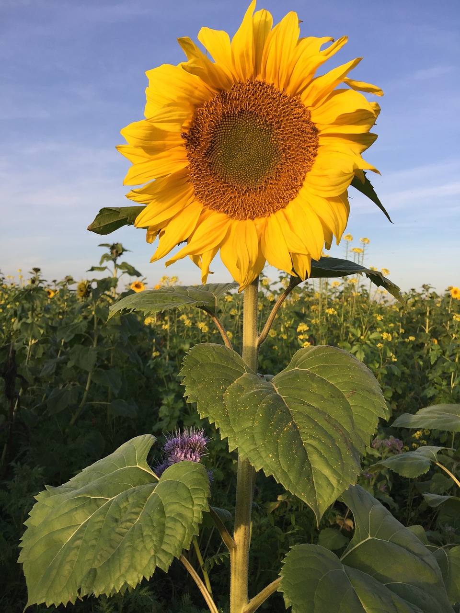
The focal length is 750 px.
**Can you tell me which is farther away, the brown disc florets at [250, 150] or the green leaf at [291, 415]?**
brown disc florets

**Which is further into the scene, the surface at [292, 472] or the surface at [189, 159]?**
surface at [189, 159]

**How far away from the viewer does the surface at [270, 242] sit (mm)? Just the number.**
562

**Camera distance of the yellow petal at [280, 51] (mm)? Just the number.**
541

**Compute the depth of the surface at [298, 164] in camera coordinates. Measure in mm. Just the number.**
559

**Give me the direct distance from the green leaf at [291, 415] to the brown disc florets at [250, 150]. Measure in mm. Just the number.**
216

